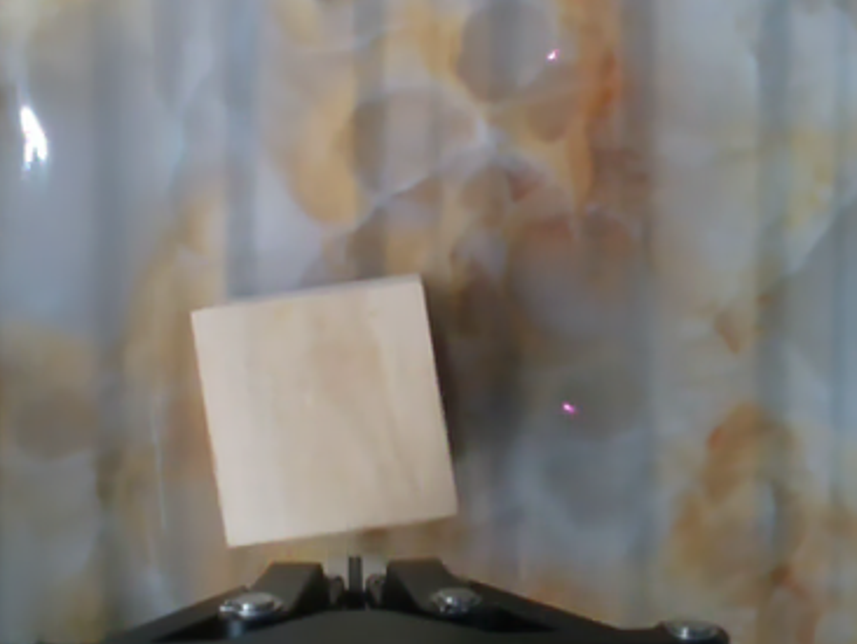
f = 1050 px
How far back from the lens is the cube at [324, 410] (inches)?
roughly 10.3 inches
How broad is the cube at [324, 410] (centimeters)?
roughly 5.8 centimeters
